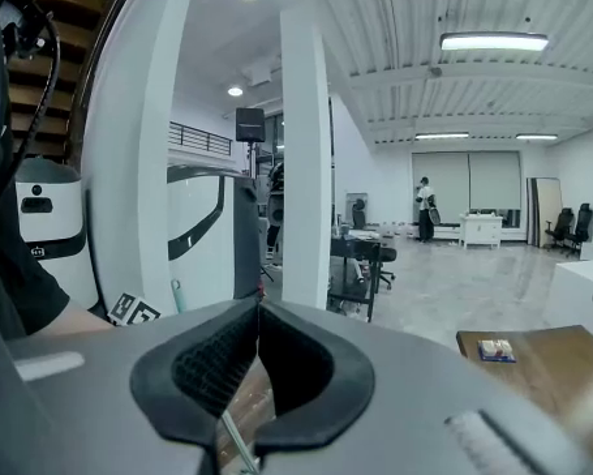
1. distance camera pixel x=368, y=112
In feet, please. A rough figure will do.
11 feet
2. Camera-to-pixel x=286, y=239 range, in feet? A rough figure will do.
4 feet
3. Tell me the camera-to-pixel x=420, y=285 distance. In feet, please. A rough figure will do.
9 feet
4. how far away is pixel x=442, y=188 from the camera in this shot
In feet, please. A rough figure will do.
15 feet
